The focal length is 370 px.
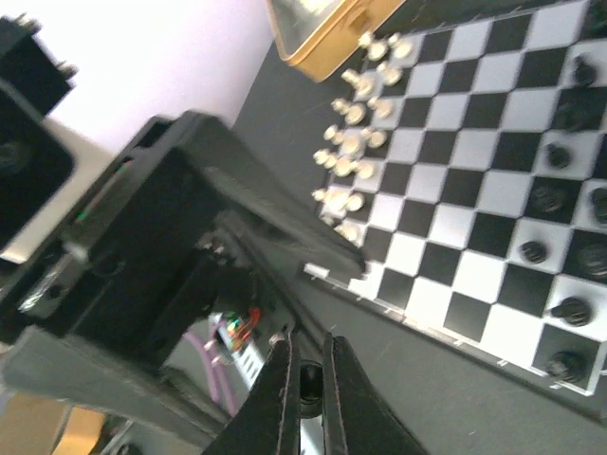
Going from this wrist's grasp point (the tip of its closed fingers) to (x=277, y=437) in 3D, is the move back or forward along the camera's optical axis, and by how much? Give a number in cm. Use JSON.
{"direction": "back", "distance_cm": 4.1}

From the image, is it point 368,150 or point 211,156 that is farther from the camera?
point 368,150

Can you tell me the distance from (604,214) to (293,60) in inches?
13.43

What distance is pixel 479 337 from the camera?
26.3cm

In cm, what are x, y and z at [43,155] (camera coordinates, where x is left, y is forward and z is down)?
(7.8, 11.1, -2.2)

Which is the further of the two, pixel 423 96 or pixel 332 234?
pixel 423 96

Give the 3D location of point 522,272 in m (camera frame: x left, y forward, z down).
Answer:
(-0.151, 0.251, 0.030)

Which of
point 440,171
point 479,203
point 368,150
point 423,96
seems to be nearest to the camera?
point 479,203

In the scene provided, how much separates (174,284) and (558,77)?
0.29 metres

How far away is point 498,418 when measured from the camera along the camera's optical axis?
0.26 m

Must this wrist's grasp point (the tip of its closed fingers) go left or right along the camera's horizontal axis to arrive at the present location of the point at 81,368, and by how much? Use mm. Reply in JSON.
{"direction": "left", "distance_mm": 67}

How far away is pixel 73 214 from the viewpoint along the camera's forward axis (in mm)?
135

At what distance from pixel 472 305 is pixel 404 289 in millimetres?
58

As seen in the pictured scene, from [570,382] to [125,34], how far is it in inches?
25.52

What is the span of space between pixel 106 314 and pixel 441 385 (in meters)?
0.26

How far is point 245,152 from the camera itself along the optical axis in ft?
0.43

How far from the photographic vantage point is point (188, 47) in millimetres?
590

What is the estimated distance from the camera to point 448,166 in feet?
1.00

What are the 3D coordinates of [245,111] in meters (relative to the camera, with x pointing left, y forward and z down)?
(0.087, 0.594, -0.188)

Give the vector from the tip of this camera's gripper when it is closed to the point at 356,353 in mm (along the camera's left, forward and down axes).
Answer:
(-51, 257, 85)

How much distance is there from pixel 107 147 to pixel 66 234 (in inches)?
21.70

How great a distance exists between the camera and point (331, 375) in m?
0.07

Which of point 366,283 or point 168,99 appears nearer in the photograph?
point 366,283

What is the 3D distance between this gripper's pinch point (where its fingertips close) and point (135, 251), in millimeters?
78

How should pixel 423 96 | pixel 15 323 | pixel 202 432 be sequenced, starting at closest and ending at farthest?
pixel 202 432, pixel 15 323, pixel 423 96

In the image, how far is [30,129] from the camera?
0.341 feet

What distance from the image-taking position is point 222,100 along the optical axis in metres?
0.66
